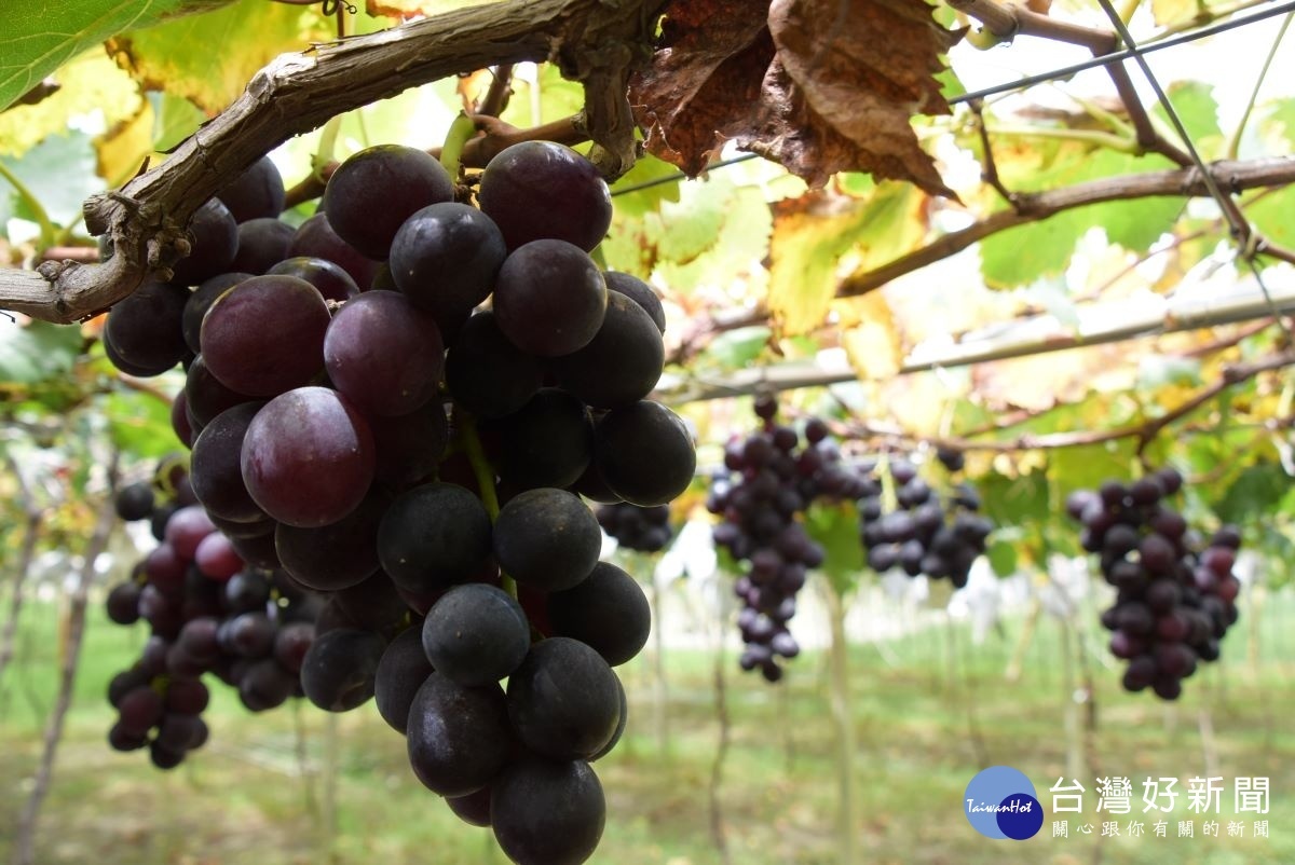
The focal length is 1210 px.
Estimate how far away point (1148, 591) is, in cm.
67.2
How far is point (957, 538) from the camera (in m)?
0.795
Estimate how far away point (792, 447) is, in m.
0.769
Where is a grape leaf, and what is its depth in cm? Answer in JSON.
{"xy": [836, 543], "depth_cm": 98.9}
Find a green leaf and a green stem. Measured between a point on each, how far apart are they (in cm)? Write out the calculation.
Green leaf: at (1071, 224), depth ≈ 50.5 cm
Green stem: at (481, 478), depth ≈ 25.8 cm
Offset in the image plane ≈ 23.4 cm
Depth offset = 50.5 - 25.8 = 24.7 cm
Distance = sqrt(offset in the image plane^2 + depth offset^2) = sqrt(23.4^2 + 24.7^2) = 34.0 cm
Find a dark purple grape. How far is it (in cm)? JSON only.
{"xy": [545, 195], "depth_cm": 24.5}
